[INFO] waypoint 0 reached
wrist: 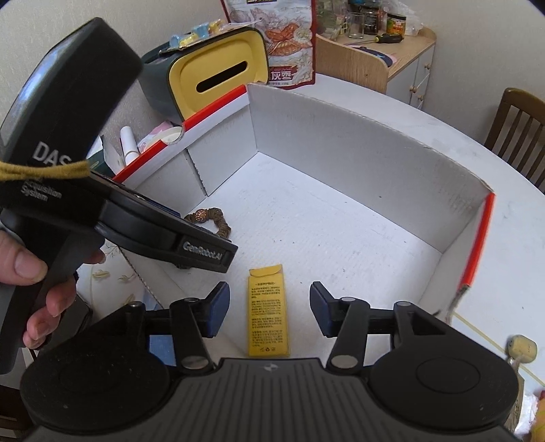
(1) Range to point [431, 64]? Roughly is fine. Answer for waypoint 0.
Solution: roughly 693 mm
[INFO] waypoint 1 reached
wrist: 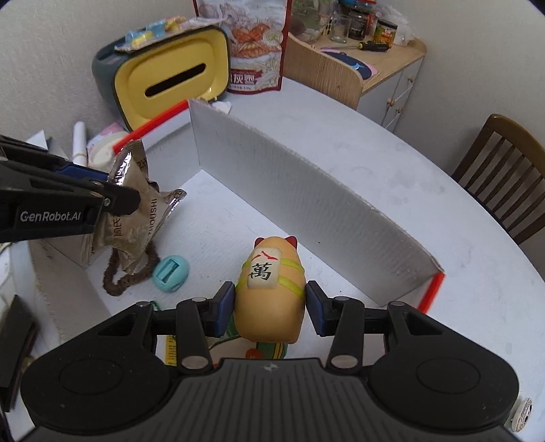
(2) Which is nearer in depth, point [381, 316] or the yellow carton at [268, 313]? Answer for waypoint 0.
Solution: point [381, 316]
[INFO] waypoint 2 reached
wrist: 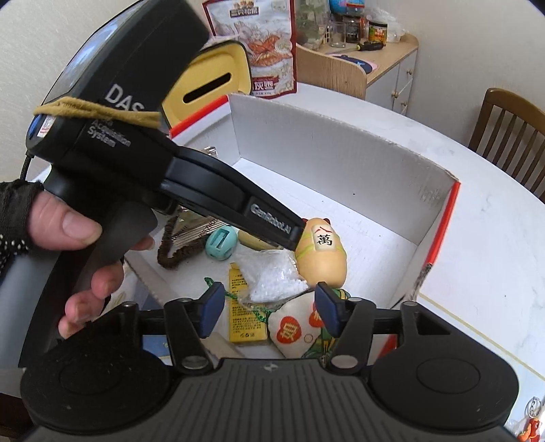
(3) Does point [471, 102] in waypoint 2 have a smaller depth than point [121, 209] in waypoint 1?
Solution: no
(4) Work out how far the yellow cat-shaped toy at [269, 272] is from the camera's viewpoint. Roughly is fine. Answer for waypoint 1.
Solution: roughly 136 mm
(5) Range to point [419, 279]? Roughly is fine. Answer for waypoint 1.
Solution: roughly 171 mm
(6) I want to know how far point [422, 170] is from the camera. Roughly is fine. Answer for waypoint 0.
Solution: roughly 191 mm
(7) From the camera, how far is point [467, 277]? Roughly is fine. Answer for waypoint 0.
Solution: roughly 119 mm
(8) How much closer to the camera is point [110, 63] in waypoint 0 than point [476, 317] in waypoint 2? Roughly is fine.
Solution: 138 mm
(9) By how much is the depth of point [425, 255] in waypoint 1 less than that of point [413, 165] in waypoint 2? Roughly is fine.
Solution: 43 mm
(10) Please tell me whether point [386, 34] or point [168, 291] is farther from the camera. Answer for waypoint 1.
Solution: point [386, 34]
